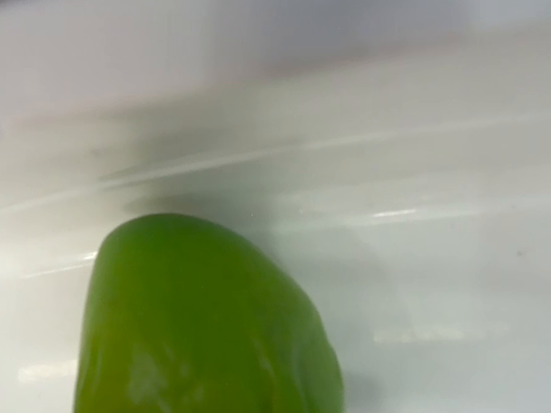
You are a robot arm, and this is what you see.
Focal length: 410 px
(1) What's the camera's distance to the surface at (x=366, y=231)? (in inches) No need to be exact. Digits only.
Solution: 4
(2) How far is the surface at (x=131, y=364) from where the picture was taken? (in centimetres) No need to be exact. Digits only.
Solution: 7
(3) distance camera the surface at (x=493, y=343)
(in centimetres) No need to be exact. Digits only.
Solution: 11
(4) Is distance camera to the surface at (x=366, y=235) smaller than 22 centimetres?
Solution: Yep.
